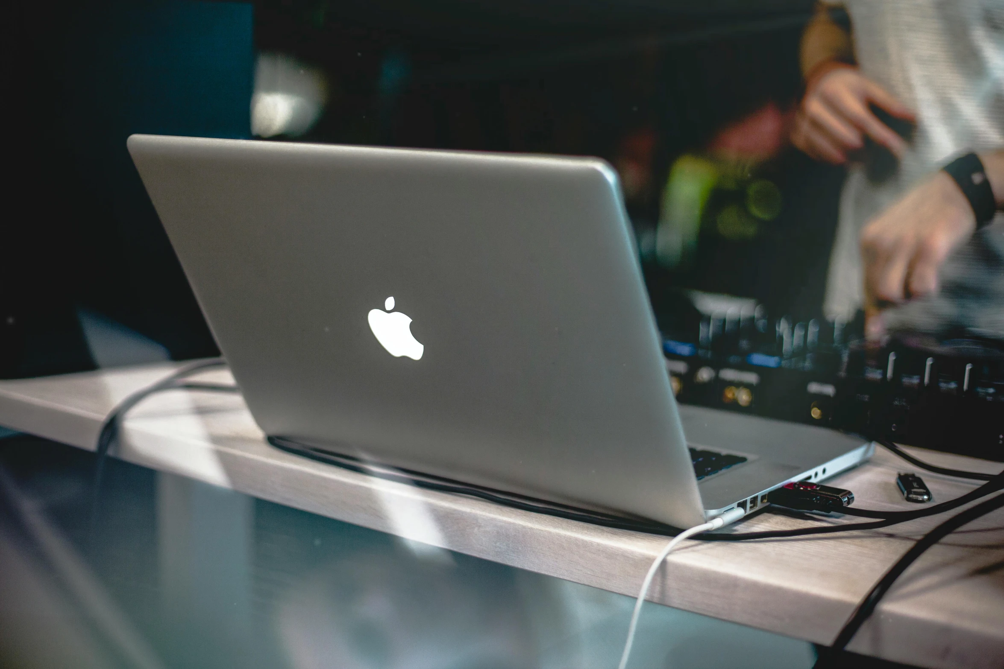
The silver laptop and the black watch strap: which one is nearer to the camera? silver laptop
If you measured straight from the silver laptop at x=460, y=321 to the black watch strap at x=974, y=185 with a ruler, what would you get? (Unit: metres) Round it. 0.53
